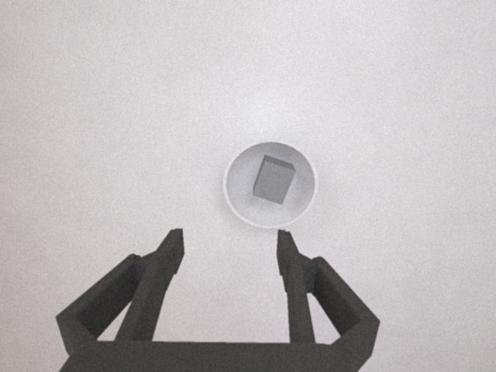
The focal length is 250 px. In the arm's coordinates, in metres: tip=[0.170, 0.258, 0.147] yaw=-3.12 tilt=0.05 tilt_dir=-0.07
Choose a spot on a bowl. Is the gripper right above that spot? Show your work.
Bowl: pixel (246, 176)
Going straight down, the gripper lands at: (239, 200)
Gap right in the picture ≈ 0.008 m
Gap up in the picture ≈ 0.024 m
Picture right, in the arm's axes = (cos(yaw), sin(yaw)) = (cos(-3.12), sin(-3.12)) = (-1.000, -0.022)
Picture up, in the arm's axes = (-sin(yaw), cos(yaw)) = (0.022, -1.000)
Move = gap right · picture right + gap up · picture up = 0.008 · (-1.000, -0.022) + 0.024 · (0.022, -1.000) = (-0.007, -0.024) m
New position = tip + move = (0.170, 0.258) + (-0.007, -0.024) = (0.163, 0.234) m
Distance to move = √((-0.007)² + (-0.024)²) = 0.025 m
Lined up (within 0.02 m)? 0.025 ≥ 0.02, so no
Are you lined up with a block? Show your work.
Block: pixel (273, 180)
Going straight down, the gripper lands at: (239, 200)
Gap right in the picture ≈ 0.035 m
Gap up in the picture ≈ 0.030 m
Picture right, in the arm's axes = (cos(yaw), sin(yaw)) = (cos(-3.12), sin(-3.12)) = (-1.000, -0.022)
Picture up, in the arm's axes = (-sin(yaw), cos(yaw)) = (0.022, -1.000)
Move = gap right · picture right + gap up · picture up = 0.035 · (-1.000, -0.022) + 0.030 · (0.022, -1.000) = (-0.034, -0.031) m
New position = tip + move = (0.170, 0.258) + (-0.034, -0.031) = (0.136, 0.227) m
Distance to move = √((-0.034)² + (-0.031)²) = 0.046 m
Lined up (within 0.02 m)? 0.046 ≥ 0.02, so no
